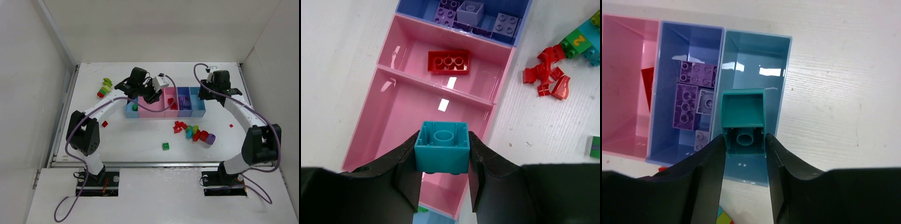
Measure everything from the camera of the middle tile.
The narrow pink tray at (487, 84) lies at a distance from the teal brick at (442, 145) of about 7.9 inches.
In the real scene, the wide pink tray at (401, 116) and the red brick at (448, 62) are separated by 4.6 inches, point to point.
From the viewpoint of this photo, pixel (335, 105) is 12.8 inches away.
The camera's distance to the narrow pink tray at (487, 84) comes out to 11.5 inches.
